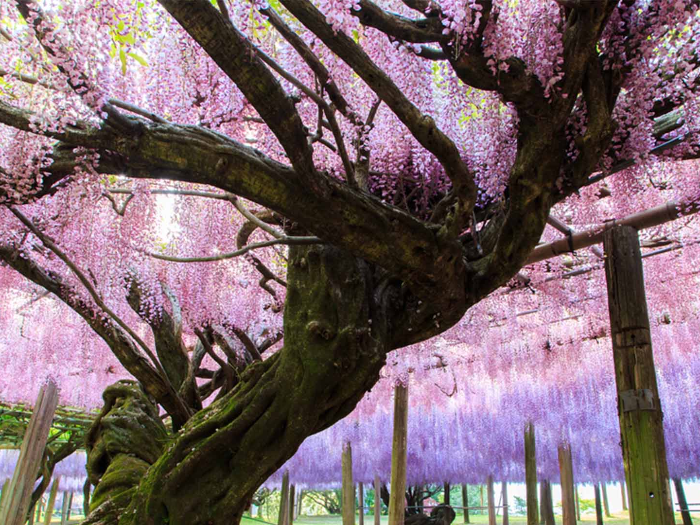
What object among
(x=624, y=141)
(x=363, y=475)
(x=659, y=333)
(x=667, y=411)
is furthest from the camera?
(x=363, y=475)

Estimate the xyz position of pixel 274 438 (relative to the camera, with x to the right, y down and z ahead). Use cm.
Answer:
(-31, 73, 254)

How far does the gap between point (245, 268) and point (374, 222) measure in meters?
2.92

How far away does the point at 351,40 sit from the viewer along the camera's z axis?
179cm

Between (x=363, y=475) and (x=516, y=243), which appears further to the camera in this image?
(x=363, y=475)

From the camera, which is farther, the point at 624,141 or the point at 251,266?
the point at 251,266

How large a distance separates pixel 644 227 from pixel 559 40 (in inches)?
74.6

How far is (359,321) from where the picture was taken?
8.40 feet

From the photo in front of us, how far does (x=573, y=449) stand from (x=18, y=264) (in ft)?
39.2

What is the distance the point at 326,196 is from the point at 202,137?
1.48 feet

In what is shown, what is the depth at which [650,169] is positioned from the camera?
115 inches

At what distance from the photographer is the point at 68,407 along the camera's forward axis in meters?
10.8

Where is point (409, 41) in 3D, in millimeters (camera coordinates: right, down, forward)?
(194, -718, 1971)

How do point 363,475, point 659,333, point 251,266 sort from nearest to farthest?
point 251,266 → point 659,333 → point 363,475

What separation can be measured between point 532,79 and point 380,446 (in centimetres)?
1191

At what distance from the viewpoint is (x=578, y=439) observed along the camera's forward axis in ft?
38.1

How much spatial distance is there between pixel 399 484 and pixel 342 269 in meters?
4.23

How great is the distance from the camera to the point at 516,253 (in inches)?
98.8

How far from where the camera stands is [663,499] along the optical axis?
8.57 ft

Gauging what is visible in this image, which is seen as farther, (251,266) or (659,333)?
(659,333)

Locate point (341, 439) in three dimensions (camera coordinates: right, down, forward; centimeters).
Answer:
(-16, 349, 1203)

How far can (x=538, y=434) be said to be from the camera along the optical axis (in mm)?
11481

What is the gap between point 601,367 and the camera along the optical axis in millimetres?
8474
